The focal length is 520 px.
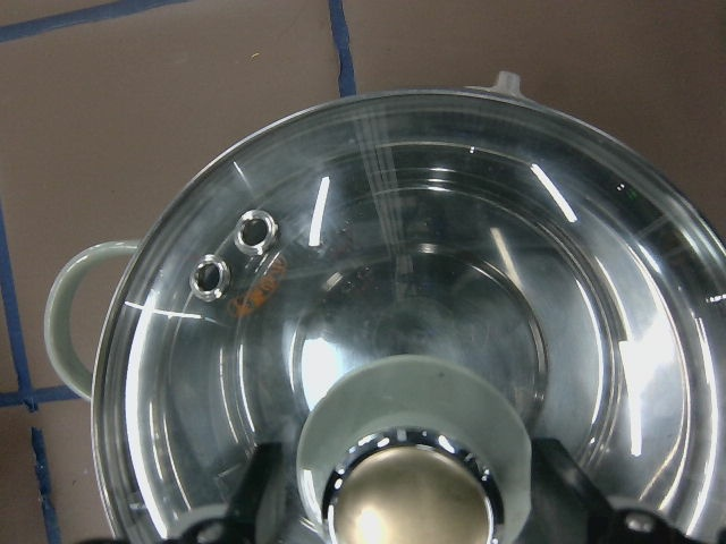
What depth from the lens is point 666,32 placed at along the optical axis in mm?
293

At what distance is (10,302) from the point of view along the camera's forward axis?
347mm

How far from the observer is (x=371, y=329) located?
0.258 meters

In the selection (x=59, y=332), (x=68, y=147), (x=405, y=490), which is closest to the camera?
(x=405, y=490)

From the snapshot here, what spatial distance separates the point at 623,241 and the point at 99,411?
0.202 metres

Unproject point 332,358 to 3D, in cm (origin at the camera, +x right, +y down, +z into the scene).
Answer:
(-1.9, 4.7, 27.2)

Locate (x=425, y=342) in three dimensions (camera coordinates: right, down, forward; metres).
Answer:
(0.028, 0.037, 0.263)

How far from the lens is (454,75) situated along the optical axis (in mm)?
307

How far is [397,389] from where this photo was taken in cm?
15.4

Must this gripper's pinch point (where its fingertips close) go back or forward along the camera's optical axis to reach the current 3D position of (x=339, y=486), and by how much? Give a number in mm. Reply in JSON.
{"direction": "back", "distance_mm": 24}

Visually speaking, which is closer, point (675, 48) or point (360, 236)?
point (360, 236)

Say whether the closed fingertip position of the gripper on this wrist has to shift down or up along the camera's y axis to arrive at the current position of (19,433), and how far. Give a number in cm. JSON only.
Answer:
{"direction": "down", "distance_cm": 5.1}

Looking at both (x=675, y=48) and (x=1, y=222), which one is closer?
(x=675, y=48)

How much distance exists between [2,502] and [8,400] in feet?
0.236

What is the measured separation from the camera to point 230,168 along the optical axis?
20.1 centimetres

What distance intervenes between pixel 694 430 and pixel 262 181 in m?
0.183

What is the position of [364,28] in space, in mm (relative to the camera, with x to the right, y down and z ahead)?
(-3, -143, 311)

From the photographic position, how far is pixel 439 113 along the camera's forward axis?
0.602 feet

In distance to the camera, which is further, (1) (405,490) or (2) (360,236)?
(2) (360,236)

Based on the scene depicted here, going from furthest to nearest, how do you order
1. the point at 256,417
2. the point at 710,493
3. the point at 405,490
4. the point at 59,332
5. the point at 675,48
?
the point at 675,48 > the point at 256,417 > the point at 59,332 > the point at 710,493 > the point at 405,490

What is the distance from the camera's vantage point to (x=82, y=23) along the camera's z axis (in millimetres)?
330

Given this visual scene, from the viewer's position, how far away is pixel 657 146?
297mm

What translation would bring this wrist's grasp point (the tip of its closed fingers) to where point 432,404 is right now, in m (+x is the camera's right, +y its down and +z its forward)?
(0.007, -0.021, -0.009)

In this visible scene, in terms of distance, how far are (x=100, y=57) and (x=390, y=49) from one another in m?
0.184

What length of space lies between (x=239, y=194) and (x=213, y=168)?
1.4cm

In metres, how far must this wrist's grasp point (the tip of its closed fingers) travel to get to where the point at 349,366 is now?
0.121

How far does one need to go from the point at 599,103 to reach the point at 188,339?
0.834 feet
